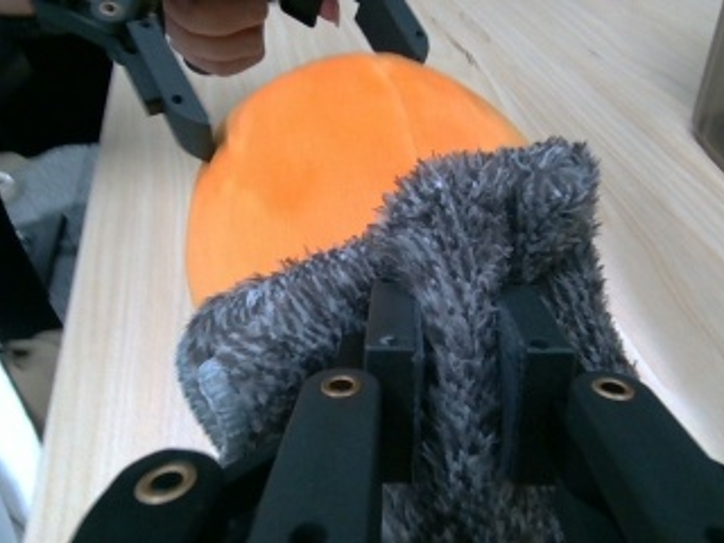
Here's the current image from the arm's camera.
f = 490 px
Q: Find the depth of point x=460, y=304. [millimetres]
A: 80
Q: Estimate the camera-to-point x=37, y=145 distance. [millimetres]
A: 1274
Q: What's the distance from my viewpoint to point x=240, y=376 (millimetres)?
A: 84
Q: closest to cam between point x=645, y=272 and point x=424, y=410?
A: point x=424, y=410
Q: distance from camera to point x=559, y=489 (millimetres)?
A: 69
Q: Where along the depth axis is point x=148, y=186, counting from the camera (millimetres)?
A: 303
